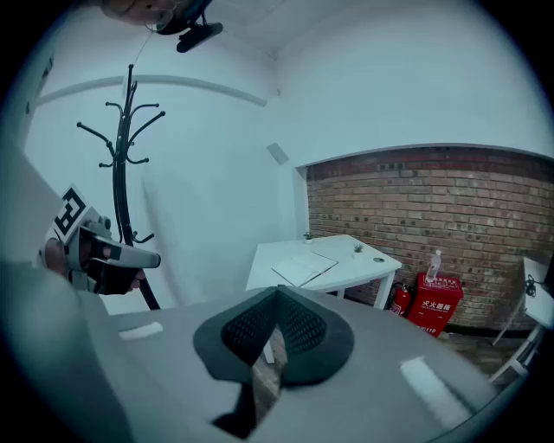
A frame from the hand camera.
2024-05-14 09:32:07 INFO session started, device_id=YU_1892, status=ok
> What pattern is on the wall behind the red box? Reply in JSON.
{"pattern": "brick"}
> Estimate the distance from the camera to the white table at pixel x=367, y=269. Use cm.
The camera is 54.8 cm from the white table at pixel x=367, y=269.
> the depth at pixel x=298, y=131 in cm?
Close to 109.2 cm.
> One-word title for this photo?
Room
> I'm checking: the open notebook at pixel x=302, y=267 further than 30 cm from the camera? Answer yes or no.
yes
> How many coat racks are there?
Just one
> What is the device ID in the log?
The device ID is YU_1892.
